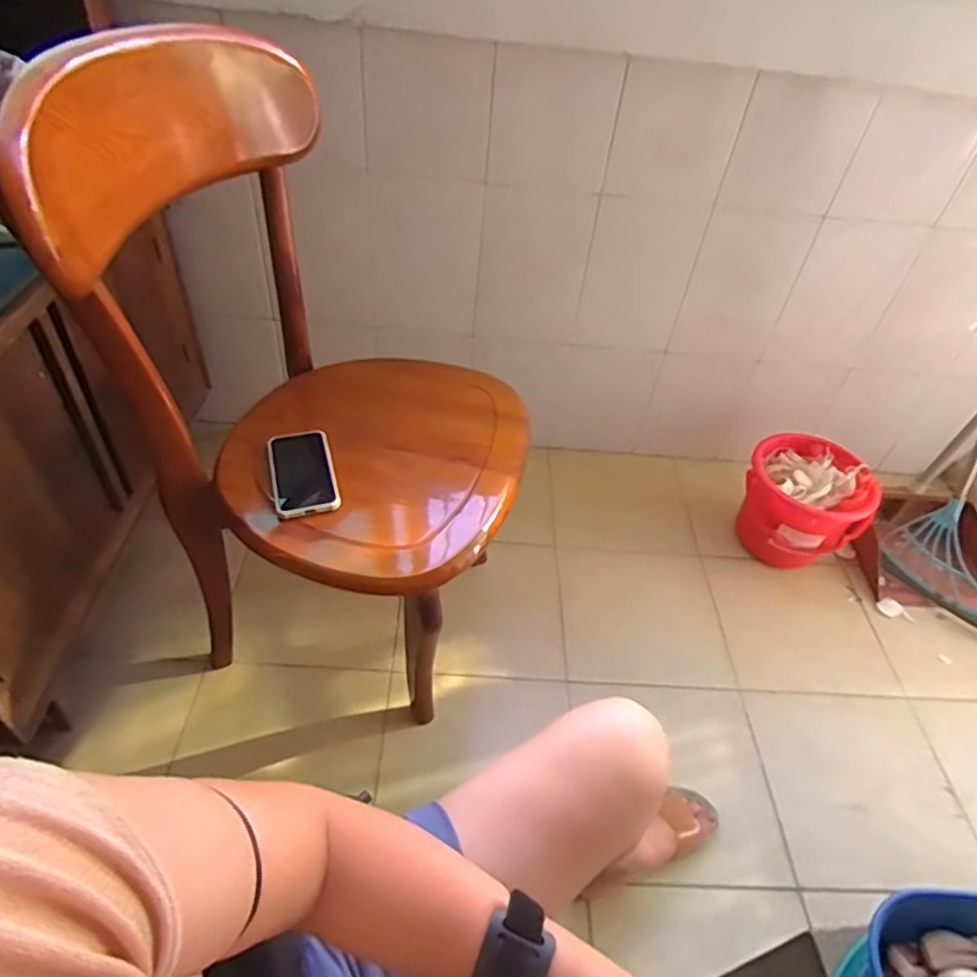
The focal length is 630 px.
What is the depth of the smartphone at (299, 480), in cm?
80.7
